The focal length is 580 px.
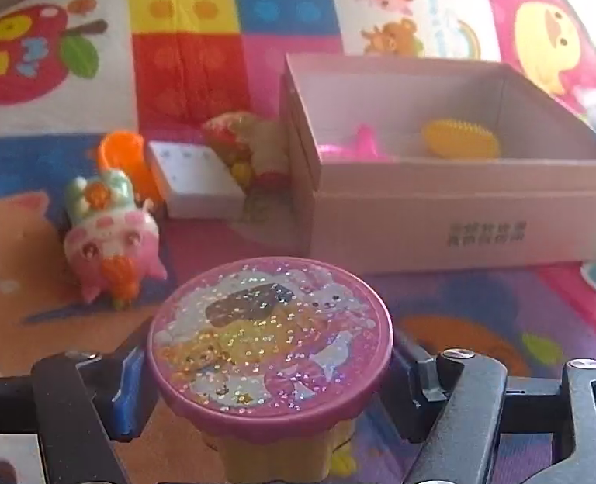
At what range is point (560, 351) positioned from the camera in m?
0.272

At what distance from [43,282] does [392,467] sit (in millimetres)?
204

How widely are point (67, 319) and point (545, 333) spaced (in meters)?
0.245

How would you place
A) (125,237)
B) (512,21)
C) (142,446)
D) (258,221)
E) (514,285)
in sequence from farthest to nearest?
1. (512,21)
2. (258,221)
3. (514,285)
4. (125,237)
5. (142,446)

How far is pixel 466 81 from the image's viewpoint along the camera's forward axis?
0.463 metres

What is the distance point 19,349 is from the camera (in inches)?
9.98

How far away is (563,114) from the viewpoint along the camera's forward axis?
368mm

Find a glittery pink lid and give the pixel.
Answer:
(270, 343)

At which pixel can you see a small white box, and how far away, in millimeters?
(191, 180), 350 millimeters

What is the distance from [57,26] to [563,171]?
405mm

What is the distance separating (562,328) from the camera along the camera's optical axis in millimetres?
286

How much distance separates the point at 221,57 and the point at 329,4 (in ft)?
0.430

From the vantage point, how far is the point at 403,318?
0.289 m

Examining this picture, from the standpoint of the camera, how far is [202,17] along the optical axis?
1.583 feet

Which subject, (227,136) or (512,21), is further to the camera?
(512,21)

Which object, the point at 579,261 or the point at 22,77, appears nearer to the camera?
the point at 579,261

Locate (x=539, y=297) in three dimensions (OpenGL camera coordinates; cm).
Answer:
(13.6, -3.3, -30.6)

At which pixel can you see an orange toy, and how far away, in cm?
(125, 153), 35.1 cm

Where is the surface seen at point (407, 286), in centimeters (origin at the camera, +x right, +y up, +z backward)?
(6.0, -2.5, -31.1)

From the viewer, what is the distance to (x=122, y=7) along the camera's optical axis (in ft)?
1.516
